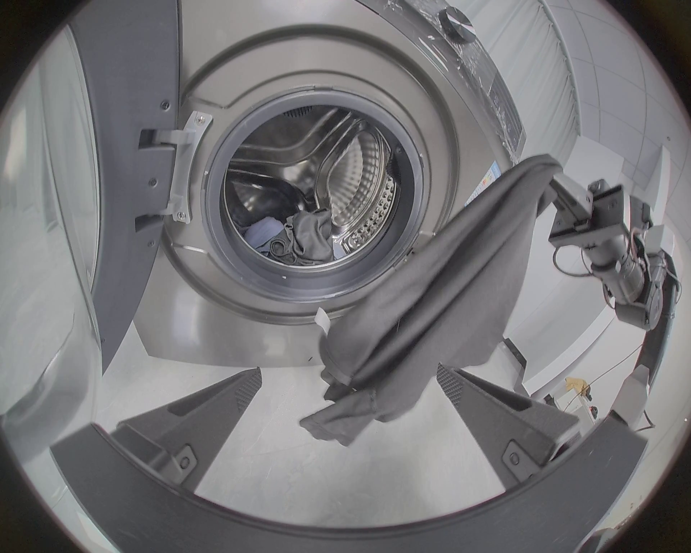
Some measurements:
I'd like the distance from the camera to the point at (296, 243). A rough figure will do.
40 cm
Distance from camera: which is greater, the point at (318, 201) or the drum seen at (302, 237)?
the point at (318, 201)
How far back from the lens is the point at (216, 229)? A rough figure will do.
21 cm
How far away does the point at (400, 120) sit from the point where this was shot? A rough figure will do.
19 cm
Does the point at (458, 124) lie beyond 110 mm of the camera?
yes
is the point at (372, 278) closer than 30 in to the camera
yes
